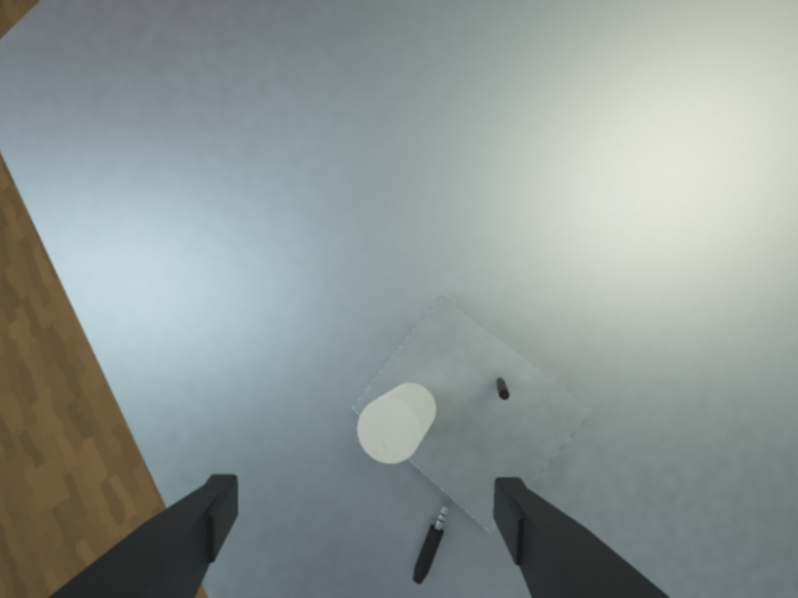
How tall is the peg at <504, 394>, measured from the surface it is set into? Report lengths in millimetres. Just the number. 54
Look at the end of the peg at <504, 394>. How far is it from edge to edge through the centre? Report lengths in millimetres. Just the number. 5
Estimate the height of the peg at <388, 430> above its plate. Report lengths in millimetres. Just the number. 61
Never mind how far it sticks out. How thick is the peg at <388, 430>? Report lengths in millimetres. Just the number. 29
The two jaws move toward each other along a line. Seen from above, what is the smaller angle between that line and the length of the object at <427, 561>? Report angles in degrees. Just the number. 69
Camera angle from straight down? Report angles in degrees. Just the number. 12
